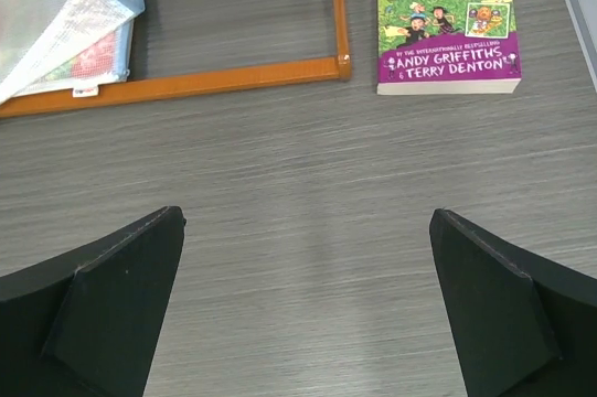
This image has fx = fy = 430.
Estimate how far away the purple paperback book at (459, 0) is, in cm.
40.8
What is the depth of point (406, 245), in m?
0.38
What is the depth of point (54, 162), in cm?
44.9
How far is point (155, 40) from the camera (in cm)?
47.6
